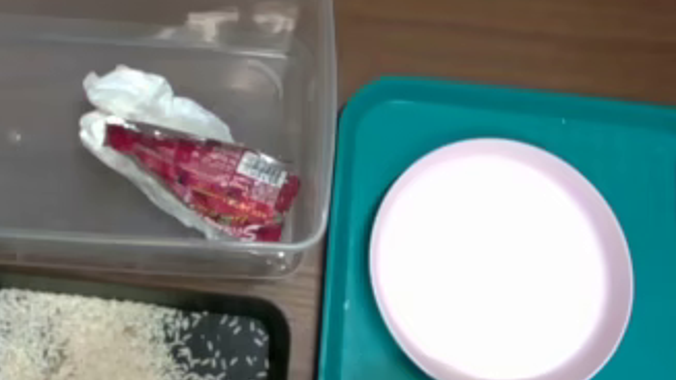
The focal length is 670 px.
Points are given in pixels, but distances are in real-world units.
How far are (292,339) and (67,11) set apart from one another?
0.932 feet

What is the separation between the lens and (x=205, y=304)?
1.492 ft

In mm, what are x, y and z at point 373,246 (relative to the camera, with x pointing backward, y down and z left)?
(-473, 40, -23)

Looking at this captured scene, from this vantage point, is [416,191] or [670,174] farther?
[670,174]

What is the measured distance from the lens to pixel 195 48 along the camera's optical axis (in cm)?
50.8

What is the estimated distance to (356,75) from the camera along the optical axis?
53.2 cm

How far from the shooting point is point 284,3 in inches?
17.77

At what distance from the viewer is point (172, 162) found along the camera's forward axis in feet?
1.415

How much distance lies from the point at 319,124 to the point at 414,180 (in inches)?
4.41

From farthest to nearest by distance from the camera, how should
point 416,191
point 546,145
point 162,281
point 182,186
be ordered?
point 546,145
point 416,191
point 162,281
point 182,186

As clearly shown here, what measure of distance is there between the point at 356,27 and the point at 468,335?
0.251 metres

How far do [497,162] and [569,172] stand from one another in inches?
2.02

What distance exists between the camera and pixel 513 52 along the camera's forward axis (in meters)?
0.562

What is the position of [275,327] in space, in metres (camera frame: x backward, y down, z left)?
(-0.459, 0.094, 0.043)

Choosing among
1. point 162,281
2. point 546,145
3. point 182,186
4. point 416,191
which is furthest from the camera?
point 546,145

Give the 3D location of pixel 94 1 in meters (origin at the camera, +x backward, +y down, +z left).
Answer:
(-0.451, -0.132, 0.170)

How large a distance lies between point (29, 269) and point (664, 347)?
17.89 inches

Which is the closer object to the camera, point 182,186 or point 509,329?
point 182,186

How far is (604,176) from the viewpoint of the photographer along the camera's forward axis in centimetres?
54.1

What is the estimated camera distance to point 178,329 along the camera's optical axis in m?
0.454

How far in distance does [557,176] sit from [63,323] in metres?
0.369

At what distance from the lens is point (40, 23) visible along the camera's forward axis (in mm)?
476

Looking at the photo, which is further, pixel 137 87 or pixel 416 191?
pixel 416 191
